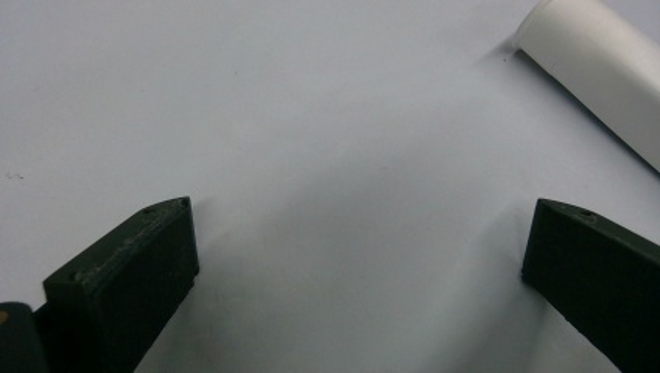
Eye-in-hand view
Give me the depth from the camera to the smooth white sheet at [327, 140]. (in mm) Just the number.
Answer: 115
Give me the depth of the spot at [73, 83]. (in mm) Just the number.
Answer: 128
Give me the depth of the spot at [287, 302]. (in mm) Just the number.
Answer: 92
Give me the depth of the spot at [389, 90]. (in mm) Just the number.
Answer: 125
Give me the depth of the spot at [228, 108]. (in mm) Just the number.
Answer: 122
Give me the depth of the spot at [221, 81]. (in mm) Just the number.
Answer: 128
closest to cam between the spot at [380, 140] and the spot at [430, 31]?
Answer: spot at [380, 140]
